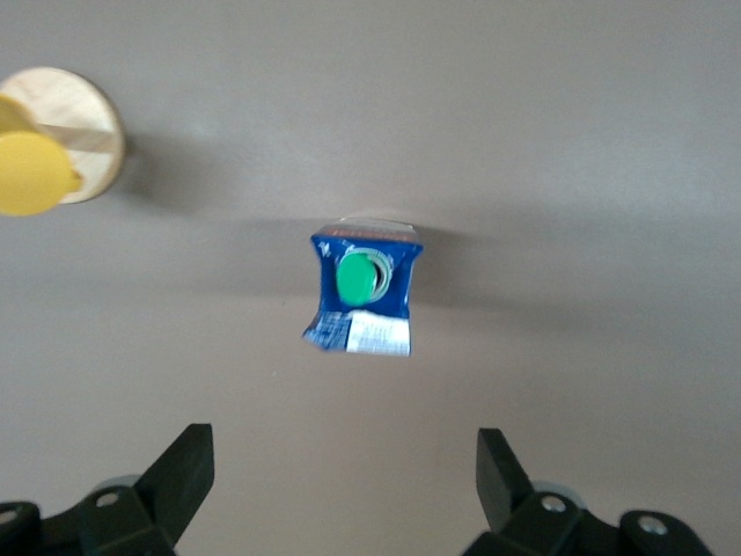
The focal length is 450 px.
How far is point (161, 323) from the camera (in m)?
0.49
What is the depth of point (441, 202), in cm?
45.2
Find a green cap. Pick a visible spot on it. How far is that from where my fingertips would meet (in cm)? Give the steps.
Where the fingertips would meet: at (345, 452), depth ~ 16.4 cm
Green cap: at (356, 271), depth ~ 26.4 cm
Ahead = object depth - fingertip depth = 26.4 - 16.4 = 10.0 cm
Right of the fingertips ~ 0.0 cm
Down from the fingertips ~ -6.9 cm
Distance = sqrt(ahead**2 + right**2 + down**2) = sqrt(10.0**2 + 0.0**2 + (-6.9)**2) = 12.1 cm
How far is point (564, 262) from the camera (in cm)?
46.0
